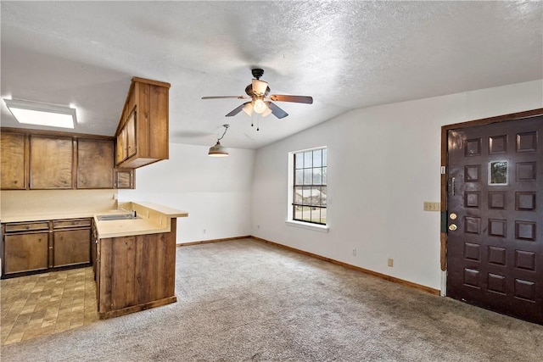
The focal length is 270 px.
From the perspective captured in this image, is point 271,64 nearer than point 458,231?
Yes

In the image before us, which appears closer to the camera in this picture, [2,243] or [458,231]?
[458,231]

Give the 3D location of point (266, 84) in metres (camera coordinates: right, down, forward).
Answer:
(-0.05, -0.96, 2.69)

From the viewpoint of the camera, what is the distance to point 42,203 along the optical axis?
4.89 metres

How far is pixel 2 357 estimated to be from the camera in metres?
2.19

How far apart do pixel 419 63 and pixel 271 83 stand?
5.16 ft

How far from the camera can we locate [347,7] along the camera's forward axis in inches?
72.9

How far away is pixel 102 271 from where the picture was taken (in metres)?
2.90

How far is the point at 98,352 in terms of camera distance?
89.5 inches

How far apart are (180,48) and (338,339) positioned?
2.99 m

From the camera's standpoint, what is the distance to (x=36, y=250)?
14.2 feet

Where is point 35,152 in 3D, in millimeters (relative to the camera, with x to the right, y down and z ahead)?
(-4002, -489, 4590)

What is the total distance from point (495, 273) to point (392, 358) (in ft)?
6.04

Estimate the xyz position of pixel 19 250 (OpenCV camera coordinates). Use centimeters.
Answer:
(-392, 108, 421)

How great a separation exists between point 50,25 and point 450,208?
4.46 metres

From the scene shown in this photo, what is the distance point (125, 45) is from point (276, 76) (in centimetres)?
149

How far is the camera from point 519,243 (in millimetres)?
2932

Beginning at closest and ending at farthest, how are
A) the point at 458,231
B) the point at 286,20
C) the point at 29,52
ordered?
1. the point at 286,20
2. the point at 29,52
3. the point at 458,231

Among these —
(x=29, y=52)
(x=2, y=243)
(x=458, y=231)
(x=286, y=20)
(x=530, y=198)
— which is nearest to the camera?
(x=286, y=20)

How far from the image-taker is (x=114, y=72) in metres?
2.81

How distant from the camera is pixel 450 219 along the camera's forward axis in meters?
3.47

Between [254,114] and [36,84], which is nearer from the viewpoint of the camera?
[36,84]

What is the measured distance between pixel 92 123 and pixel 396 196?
4.89m
